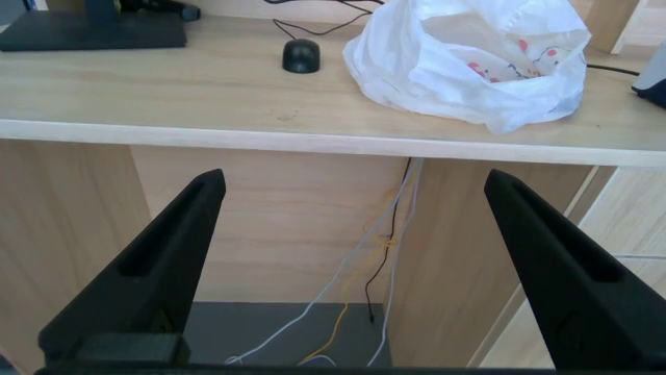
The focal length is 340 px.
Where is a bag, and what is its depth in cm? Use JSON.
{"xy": [468, 52], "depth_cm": 45.1}
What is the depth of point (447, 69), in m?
0.284
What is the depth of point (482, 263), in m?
0.558
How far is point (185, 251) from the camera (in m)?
0.095
